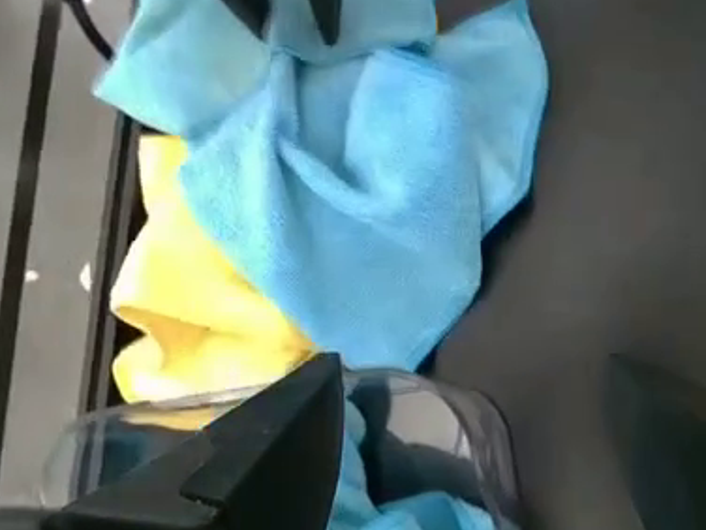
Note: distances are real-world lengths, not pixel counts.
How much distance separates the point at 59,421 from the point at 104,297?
1.316 m

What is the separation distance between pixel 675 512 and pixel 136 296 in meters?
0.244

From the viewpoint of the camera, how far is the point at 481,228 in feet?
0.863

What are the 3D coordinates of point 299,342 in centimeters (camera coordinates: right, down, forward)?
(-2.4, 3.6, 28.7)

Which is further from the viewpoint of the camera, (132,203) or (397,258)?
(132,203)

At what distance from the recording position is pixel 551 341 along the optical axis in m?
0.265

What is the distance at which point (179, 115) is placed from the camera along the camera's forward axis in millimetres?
296

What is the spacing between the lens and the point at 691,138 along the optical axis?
0.250 metres

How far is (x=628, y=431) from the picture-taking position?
0.305ft

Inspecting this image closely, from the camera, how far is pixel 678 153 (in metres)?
0.252

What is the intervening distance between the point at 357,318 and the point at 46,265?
1.501 meters

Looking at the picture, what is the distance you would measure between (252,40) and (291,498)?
0.243 m

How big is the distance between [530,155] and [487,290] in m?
0.065

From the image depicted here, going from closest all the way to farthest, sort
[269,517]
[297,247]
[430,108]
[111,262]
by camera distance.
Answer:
[269,517] → [430,108] → [297,247] → [111,262]

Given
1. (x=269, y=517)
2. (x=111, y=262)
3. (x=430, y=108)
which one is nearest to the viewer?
(x=269, y=517)

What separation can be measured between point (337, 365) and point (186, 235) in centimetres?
19.8

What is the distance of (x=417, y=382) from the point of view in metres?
0.280

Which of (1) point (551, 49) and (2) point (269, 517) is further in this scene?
(1) point (551, 49)

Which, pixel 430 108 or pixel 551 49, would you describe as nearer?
pixel 430 108

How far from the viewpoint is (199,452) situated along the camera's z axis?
0.070 m

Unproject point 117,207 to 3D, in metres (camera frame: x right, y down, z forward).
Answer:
(-0.131, -0.032, 0.360)

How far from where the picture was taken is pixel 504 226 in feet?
0.921

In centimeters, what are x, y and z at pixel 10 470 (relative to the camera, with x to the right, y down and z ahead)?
(-81.4, 49.4, 153.7)
